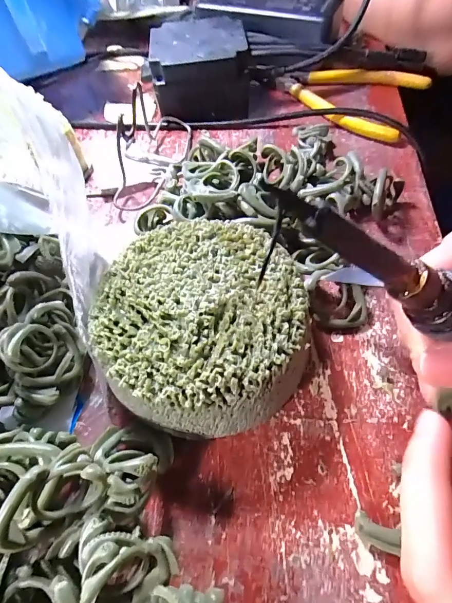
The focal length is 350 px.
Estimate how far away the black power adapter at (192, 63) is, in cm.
30.0
